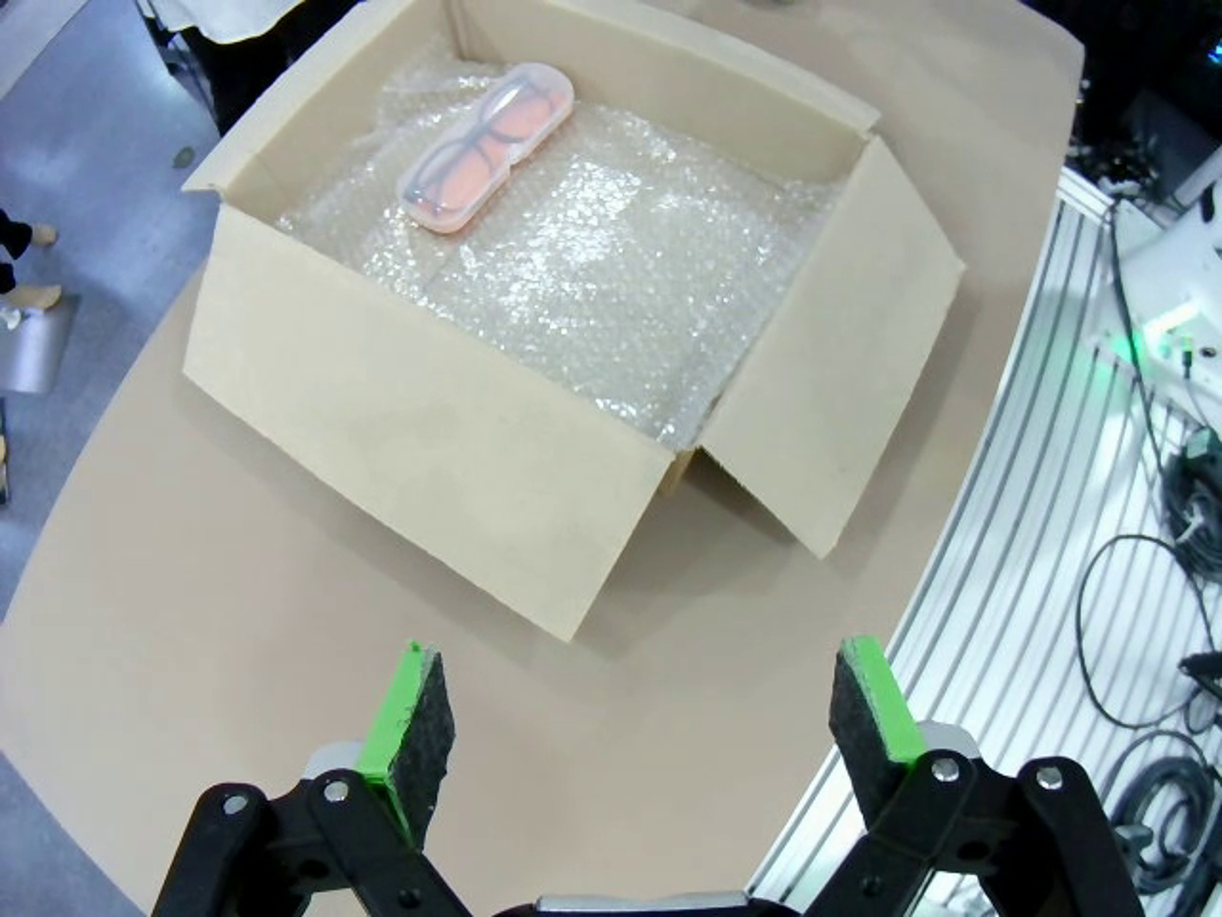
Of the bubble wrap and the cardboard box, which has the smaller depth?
Closer: the cardboard box
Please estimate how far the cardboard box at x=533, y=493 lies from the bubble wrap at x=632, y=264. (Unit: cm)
I get 19.2 cm.
